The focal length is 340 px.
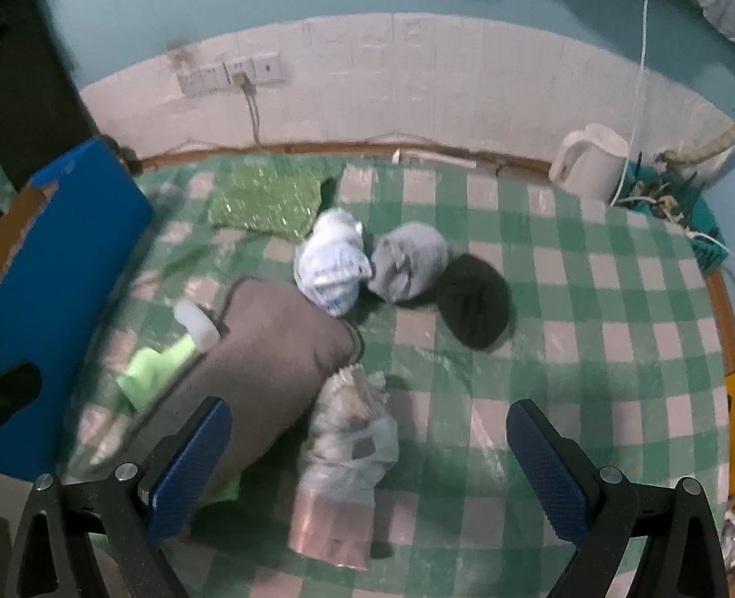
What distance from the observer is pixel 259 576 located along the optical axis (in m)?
0.148

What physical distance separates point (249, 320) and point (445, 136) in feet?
2.632

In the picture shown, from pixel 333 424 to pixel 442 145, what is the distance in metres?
0.862

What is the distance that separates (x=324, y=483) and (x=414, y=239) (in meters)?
0.161

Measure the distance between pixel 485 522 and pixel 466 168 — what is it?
33.86 inches

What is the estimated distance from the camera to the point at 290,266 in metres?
0.278

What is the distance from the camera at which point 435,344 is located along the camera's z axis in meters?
0.244

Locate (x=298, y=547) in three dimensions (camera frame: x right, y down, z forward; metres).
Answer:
(-0.035, 0.126, 0.136)

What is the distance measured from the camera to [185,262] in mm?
271

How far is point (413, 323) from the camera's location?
253mm

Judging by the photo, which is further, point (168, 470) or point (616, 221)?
point (616, 221)

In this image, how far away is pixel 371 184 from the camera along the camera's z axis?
305 millimetres

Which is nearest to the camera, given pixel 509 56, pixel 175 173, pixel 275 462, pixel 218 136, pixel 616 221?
pixel 275 462

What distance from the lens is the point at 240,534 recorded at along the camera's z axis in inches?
6.54

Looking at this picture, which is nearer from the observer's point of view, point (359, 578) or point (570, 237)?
point (359, 578)

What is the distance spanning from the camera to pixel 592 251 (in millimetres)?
265

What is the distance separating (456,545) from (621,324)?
222 mm

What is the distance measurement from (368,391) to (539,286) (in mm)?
172

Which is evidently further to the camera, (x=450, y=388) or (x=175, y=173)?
(x=175, y=173)

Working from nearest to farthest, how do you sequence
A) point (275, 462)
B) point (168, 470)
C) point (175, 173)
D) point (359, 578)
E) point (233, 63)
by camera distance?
1. point (168, 470)
2. point (359, 578)
3. point (275, 462)
4. point (175, 173)
5. point (233, 63)

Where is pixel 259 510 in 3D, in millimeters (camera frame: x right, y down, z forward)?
(-70, 135, 179)

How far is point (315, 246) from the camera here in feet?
0.767

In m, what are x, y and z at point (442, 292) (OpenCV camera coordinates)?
(0.050, -0.005, 0.221)
